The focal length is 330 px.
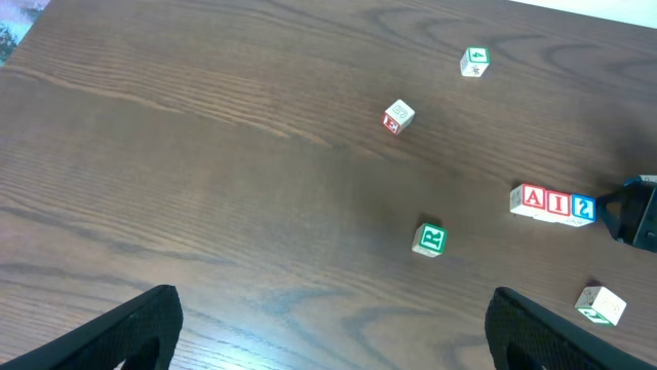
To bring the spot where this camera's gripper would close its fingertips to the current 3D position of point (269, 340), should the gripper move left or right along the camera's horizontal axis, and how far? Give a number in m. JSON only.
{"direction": "left", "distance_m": 0.069}

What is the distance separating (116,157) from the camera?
1.481ft

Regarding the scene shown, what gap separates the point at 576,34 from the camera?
0.54 metres

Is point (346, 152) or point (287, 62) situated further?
point (287, 62)

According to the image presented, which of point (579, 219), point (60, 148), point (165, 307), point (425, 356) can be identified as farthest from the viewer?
point (60, 148)

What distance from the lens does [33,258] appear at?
0.40 metres

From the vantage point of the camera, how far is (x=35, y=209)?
0.42 metres

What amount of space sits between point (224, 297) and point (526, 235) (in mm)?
384

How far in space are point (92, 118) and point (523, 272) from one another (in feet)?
2.02

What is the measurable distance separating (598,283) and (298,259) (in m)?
0.37

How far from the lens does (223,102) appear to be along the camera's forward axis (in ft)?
1.59

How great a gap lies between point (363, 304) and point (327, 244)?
83 millimetres

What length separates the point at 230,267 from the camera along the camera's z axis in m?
0.41

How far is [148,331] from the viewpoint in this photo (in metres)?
0.08

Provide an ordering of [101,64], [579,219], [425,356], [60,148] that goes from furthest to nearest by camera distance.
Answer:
1. [101,64]
2. [60,148]
3. [579,219]
4. [425,356]

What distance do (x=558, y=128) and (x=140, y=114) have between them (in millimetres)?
605

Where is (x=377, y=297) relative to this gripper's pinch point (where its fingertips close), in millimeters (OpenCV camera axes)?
(56, 100, 301)

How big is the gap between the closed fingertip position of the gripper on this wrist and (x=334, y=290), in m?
0.32

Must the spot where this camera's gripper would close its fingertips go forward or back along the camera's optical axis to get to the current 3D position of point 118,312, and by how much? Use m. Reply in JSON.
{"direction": "back", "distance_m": 0.022}

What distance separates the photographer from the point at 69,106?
18.80 inches

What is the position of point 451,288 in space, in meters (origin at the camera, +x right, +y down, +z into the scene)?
(0.145, 0.124, 0.401)

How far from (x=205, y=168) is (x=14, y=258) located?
0.818ft

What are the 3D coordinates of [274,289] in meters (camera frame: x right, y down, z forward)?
(-0.067, 0.124, 0.397)

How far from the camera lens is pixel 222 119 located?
475 millimetres

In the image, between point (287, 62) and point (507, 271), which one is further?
point (287, 62)

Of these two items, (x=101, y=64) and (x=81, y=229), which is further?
(x=101, y=64)

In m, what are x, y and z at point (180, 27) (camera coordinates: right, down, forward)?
(-0.242, -0.254, 0.532)
